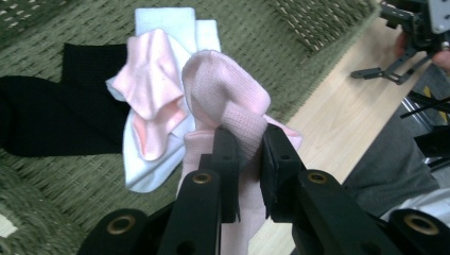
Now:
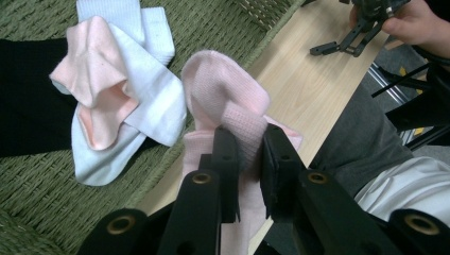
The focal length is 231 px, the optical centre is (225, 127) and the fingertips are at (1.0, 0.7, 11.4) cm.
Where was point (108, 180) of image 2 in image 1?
[151, 187]
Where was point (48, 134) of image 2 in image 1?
[98, 137]
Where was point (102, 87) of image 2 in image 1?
[164, 103]
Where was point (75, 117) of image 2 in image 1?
[128, 125]
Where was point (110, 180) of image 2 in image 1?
[153, 188]
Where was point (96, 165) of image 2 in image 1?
[143, 173]
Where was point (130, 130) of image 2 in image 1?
[176, 141]
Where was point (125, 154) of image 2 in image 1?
[168, 164]
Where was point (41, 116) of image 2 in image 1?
[96, 120]
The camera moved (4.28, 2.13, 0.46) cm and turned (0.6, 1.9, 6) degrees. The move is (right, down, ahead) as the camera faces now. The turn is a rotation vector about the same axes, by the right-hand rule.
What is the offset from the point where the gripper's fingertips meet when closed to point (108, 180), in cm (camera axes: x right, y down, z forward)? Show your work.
Match in image 1: (151, 187)
Lens distortion: small
Without the rotation = (151, 187) rotated by (-0.6, -1.9, -6) degrees = (149, 198)
Shift in x = 149 − 108 = 41 px
Pixels from centre = 149 − 225 = -76 px
Depth = (focal length × move right − pixels from centre × move ahead) ÷ shift = (231 × 4.28 − (-76) × 0.46) ÷ 41 = (988.68 − (-34.96)) ÷ 41 = 1023.64 ÷ 41 = 25.0 cm
Right of the camera = (x − centre x) × depth ÷ focal length = (108 − 225) × 25.0 ÷ 231 = -12.7 cm
Down from the camera = (y − centre y) × depth ÷ focal length = (180 − 127) × 25.0 ÷ 231 = 5.7 cm
From the fingertips = (right, down, depth) − fingertips = (-12.7, 5.7, 25.0) − (1.0, 0.7, 11.4) = (-13.7, 5.0, 13.6) cm
Between the fingers? no
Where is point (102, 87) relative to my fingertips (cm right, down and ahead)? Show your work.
Match in image 1: (164, 103)
Lens distortion: small
Without the rotation = (164, 103) rotated by (-0.6, -1.9, -6) degrees = (154, 112)
Shift in x = 154 − 102 = 52 px
Pixels from centre = 154 − 225 = -71 px
Depth = (focal length × move right − pixels from centre × move ahead) ÷ shift = (231 × 4.28 − (-71) × 0.46) ÷ 52 = (988.68 − (-32.66)) ÷ 52 = 1021.34 ÷ 52 = 19.6 cm
Right of the camera = (x − centre x) × depth ÷ focal length = (102 − 225) × 19.6 ÷ 231 = -10.4 cm
Down from the camera = (y − centre y) × depth ÷ focal length = (87 − 127) × 19.6 ÷ 231 = -3.4 cm
From the fingertips = (right, down, depth) − fingertips = (-10.4, -3.4, 19.6) − (1.0, 0.7, 11.4) = (-11.4, -4.1, 8.2) cm
Between the fingers? no
